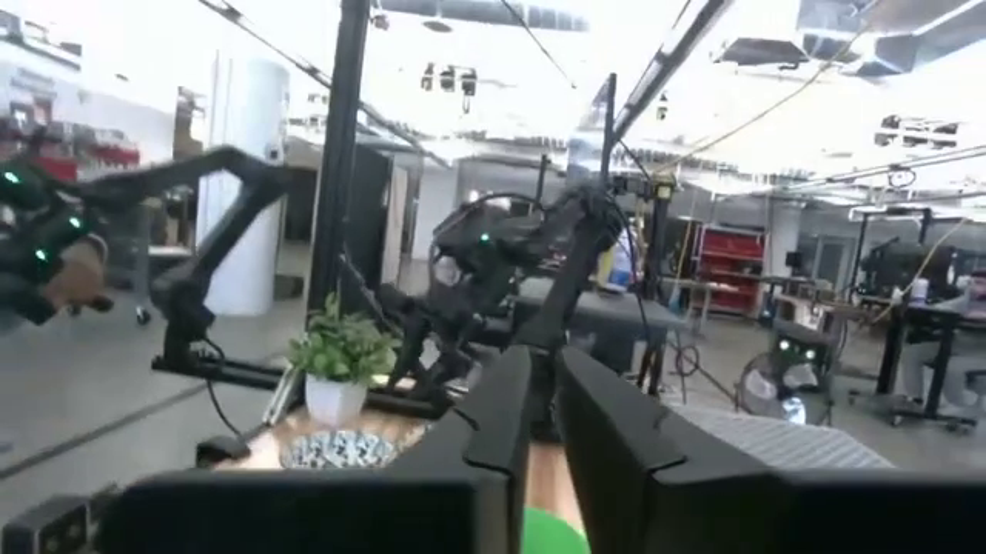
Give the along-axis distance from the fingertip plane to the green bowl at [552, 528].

about 26.1 cm

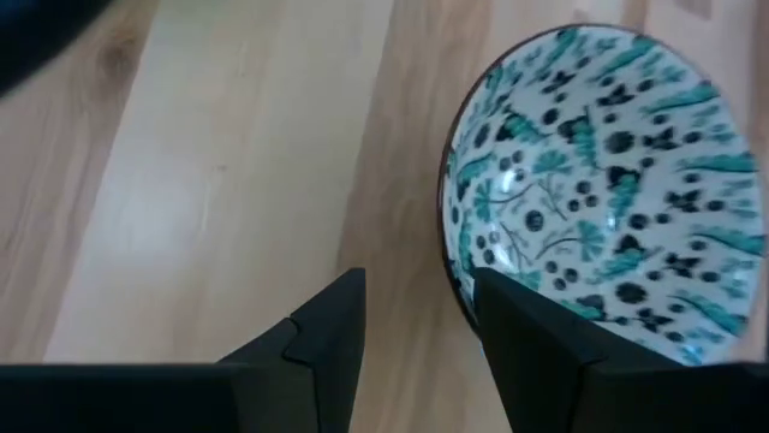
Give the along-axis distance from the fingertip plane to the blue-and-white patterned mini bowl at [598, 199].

about 6.4 cm

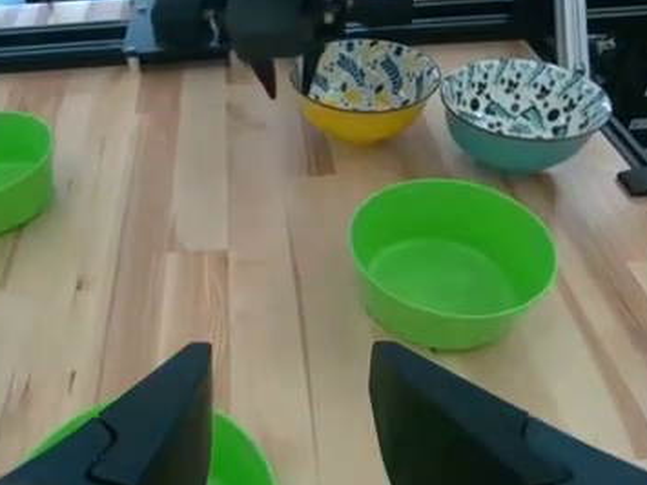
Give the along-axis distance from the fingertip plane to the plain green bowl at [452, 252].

about 28.7 cm

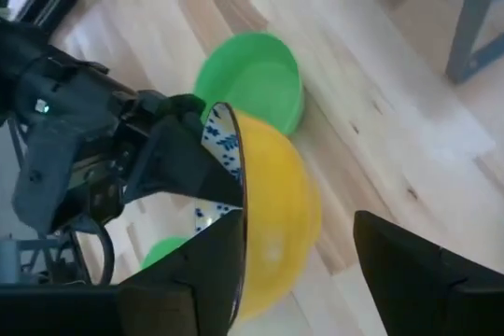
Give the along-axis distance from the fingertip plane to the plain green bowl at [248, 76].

about 25.5 cm

